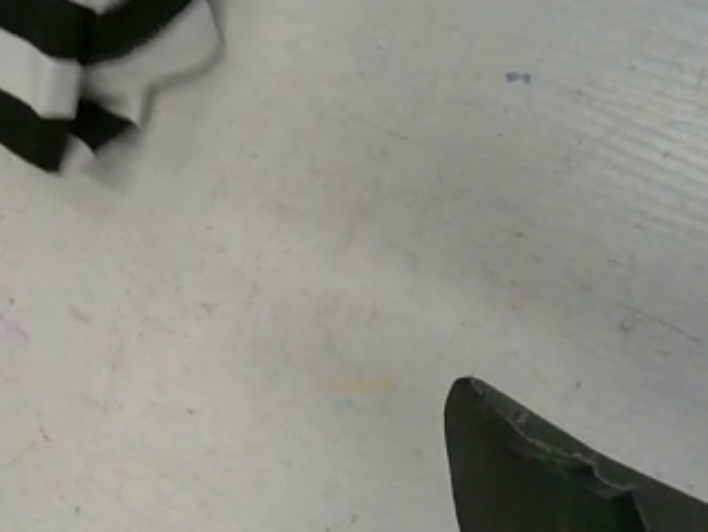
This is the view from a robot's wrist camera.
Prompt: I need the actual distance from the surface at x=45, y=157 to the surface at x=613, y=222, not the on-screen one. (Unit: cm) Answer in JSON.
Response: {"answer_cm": 19.7}

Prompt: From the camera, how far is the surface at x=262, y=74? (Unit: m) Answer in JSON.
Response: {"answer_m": 0.298}

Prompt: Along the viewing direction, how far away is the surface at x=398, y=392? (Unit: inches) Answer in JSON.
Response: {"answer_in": 11.1}

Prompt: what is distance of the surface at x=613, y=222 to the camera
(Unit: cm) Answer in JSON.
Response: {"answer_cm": 25.5}

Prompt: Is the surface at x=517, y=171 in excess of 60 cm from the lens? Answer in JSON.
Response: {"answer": false}

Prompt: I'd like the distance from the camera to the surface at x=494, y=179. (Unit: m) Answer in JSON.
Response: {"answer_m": 0.268}

